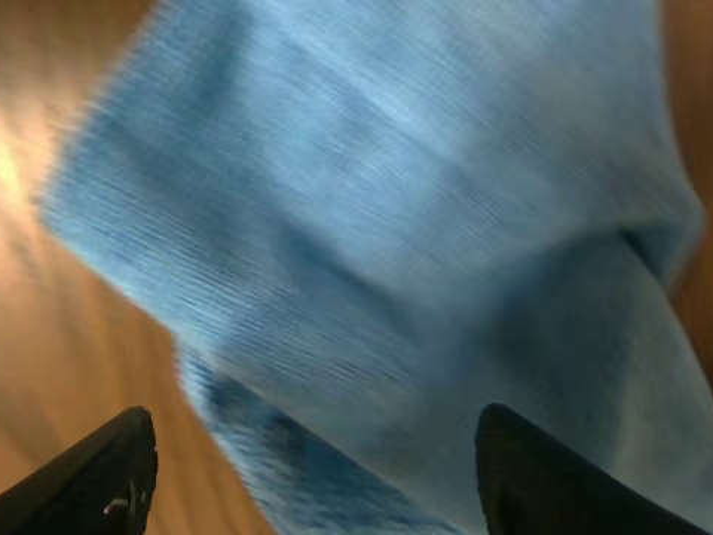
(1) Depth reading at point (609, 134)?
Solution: Looks like 130 mm.
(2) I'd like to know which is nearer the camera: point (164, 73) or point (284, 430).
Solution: Should be point (164, 73).
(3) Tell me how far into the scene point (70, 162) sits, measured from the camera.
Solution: Maybe 109 mm.
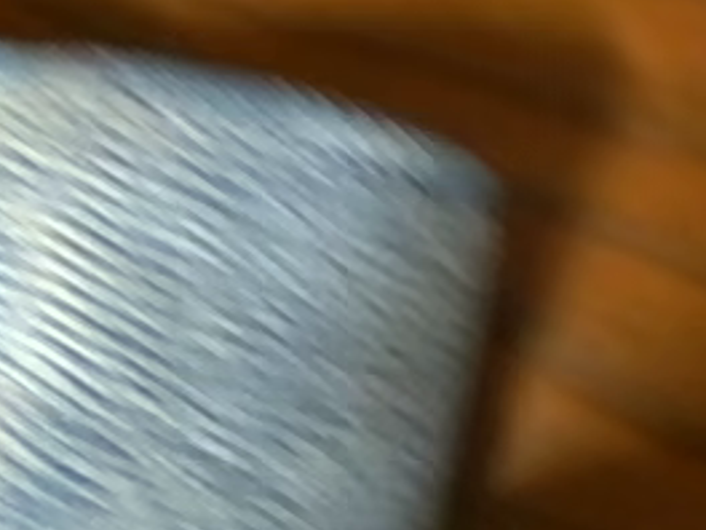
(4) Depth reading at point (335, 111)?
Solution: Looks like 112 mm.
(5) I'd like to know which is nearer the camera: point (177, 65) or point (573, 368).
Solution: Should be point (573, 368).
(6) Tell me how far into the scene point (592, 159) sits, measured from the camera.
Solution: Maybe 102 mm.
